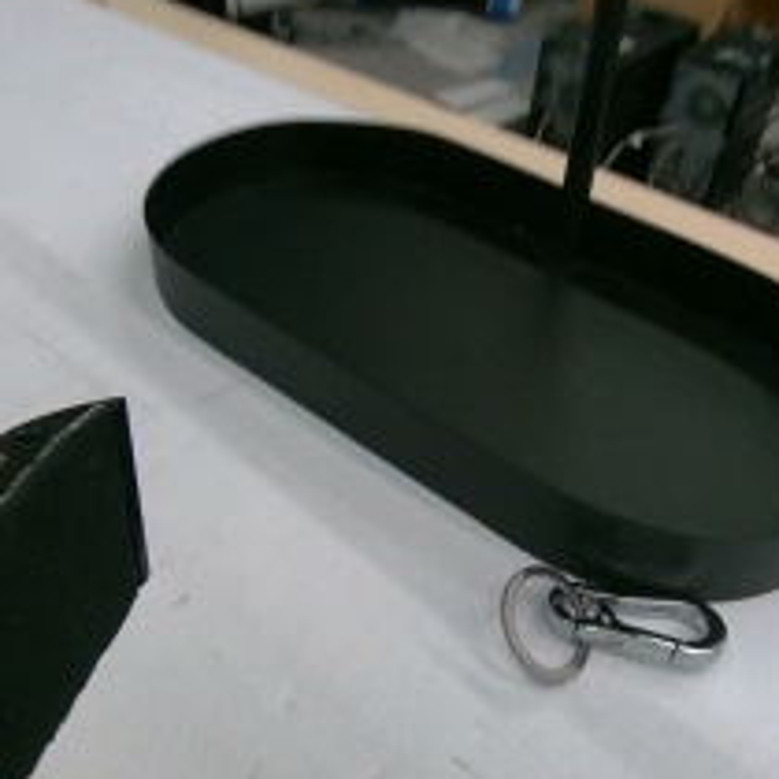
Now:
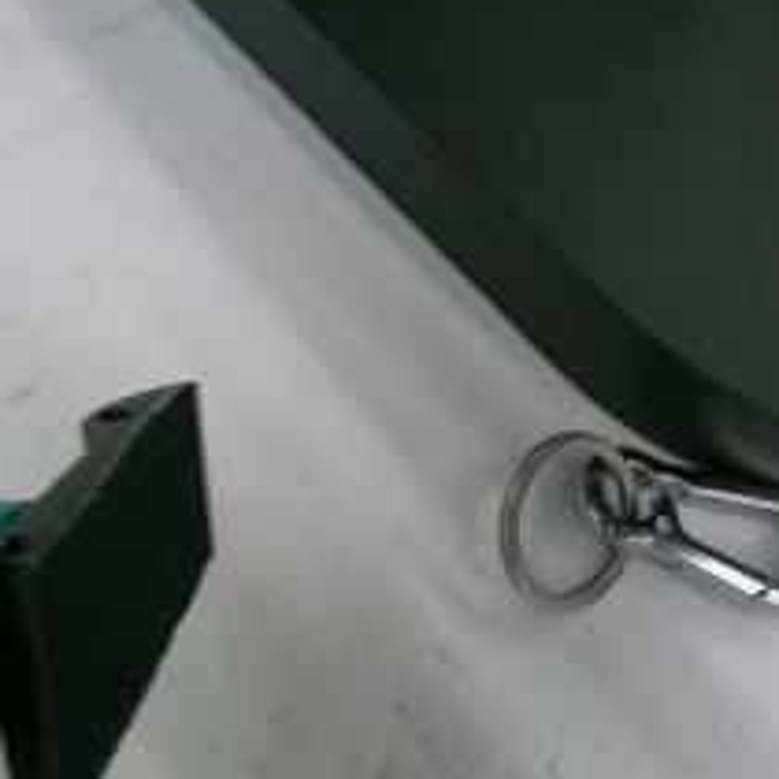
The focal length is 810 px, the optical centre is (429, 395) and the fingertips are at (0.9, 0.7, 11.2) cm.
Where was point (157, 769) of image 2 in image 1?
out of view
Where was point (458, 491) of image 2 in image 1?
[471, 624]
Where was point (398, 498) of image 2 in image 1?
[434, 633]
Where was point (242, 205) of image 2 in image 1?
[306, 480]
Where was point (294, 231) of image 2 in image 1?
[341, 491]
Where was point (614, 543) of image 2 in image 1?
[578, 636]
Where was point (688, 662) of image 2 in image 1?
[645, 710]
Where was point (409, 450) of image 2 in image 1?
[437, 605]
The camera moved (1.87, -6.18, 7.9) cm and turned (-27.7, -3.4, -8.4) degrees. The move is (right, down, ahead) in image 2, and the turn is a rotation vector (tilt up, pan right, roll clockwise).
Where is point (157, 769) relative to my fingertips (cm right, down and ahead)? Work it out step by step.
Same point in image 1: out of view, so can't triangulate
Depth by eye ≈ 12.5 cm
Right of the camera = (x - centre x) × depth / focal length = (157 - 429) × 12.5 / 810 = -4.2 cm
Down from the camera = (y - centre y) × depth / focal length = (769 - 395) × 12.5 / 810 = 5.8 cm
Offset = (right, down, depth) - fingertips = (-4.2, 5.8, 12.5) - (0.9, 0.7, 11.2) = (-5.1, 5.1, 1.3) cm
If I closed now, would that point be between the fingertips? no
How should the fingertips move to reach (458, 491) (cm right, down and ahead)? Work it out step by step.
Same point in image 1: (471, 624)
Lens distortion: small
With the camera's turn undone = (471, 624) rotated by (27.7, 3.4, 8.4) degrees = (514, 233)
Disparity in y = 233 - 491 = -258 px
Pixels from centre = 233 - 395 = -162 px
Depth = (focal length × move down - pixels from centre × move ahead) / disparity = (810 × (-6.18) - (-162) × 7.9) / (-258) = (-5005.8 - (-1279.8)) / (-258) = -3726 / (-258) = 14.4 cm
Right of the camera = (x - centre x) × depth / focal length = (458 - 429) × 14.4 / 810 = 0.5 cm
Down from the camera = (y - centre y) × depth / focal length = (491 - 395) × 14.4 / 810 = 1.7 cm
Offset = (right, down, depth) - fingertips = (0.5, 1.7, 14.4) - (0.9, 0.7, 11.2) = (-0.4, 1.0, 3.2) cm
If I closed now, would that point be between the fingertips? no
